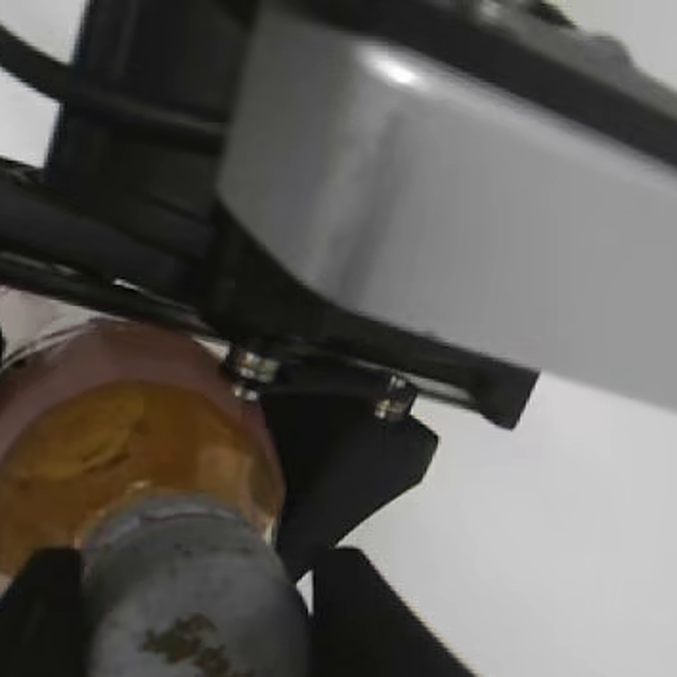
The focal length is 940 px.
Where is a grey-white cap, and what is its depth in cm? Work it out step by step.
Pixel: (197, 612)
Edge pixels: (92, 631), (306, 631)
Span in pixels = 306 − 92 = 214 px
True span ≈ 2.5 cm
Distance from the camera = focal length × true span ÷ span in pixels = 940 × 2.5 ÷ 214 = 11.0 cm
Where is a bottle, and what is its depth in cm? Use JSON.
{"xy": [117, 450], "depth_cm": 14.5}
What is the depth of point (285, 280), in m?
0.129
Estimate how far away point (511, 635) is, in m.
0.406
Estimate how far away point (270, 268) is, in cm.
12.9
